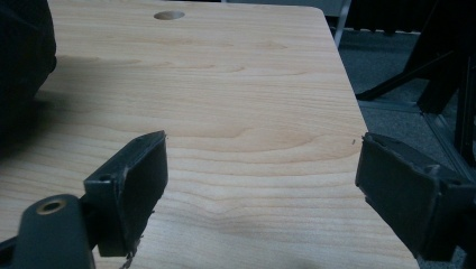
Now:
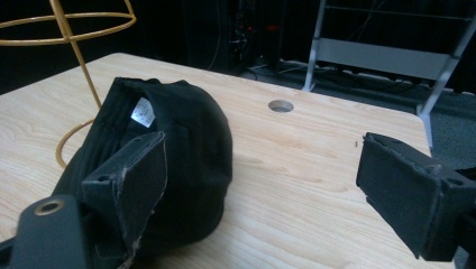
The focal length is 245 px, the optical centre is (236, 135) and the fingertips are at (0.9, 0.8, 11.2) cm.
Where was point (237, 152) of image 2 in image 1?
[107, 58]
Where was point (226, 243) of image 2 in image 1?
[72, 145]
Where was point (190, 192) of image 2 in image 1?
out of view
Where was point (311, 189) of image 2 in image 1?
[201, 75]
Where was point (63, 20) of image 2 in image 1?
out of view
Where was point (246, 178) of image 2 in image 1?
[116, 78]
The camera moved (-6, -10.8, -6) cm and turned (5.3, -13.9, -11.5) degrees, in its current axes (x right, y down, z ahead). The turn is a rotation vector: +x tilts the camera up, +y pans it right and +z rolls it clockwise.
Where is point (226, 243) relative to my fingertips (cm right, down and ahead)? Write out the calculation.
In image 1: (72, 145)
Lens distortion: small
Without the rotation = (72, 145) rotated by (-5.3, 13.9, 11.5) degrees = (146, 142)
Shift in y = 142 - 243 = -101 px
Pixels from centre = 142 - 135 = 7 px
Depth = (focal length × move down - pixels from centre × move ahead) / shift = (245 × (-10.8) - 7 × (-6)) / (-101) = (-2646 - (-42)) / (-101) = -2604 / (-101) = 25.8 cm
Right of the camera ≈ -1.1 cm
Down from the camera ≈ 11.6 cm
From the fingertips = (right, down, depth) - fingertips = (-1.1, 11.6, 25.8) - (0.9, 0.8, 11.2) = (-2.0, 10.8, 14.6) cm
Between the fingers? no
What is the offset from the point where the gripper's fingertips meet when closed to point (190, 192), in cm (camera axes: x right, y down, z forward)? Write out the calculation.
In image 1: out of view, so can't triangulate
Depth ≈ 18.3 cm
Right of the camera = (x - centre x) × depth / focal length = (190 - 236) × 18.3 / 245 = -3.4 cm
Down from the camera = (y - centre y) × depth / focal length = (192 - 135) × 18.3 / 245 = 4.3 cm
From the fingertips = (right, down, depth) - fingertips = (-3.4, 4.3, 18.3) - (0.9, 0.8, 11.2) = (-4.3, 3.5, 7.1) cm
Between the fingers? no
